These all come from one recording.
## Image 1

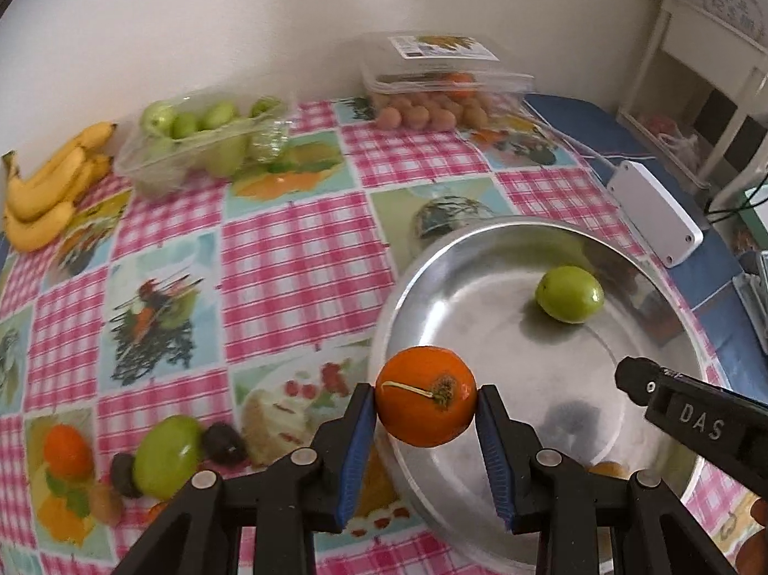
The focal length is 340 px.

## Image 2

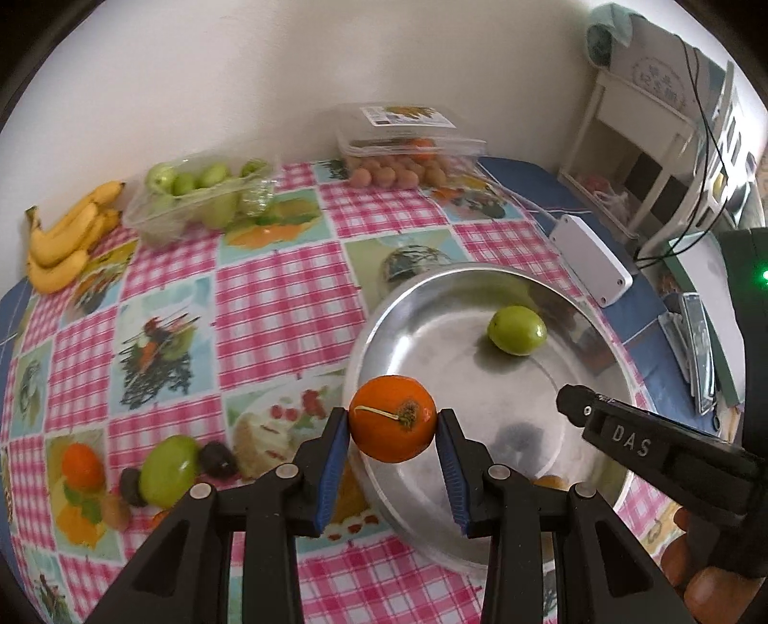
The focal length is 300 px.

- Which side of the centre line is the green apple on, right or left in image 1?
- Left
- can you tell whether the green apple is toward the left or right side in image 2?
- Left
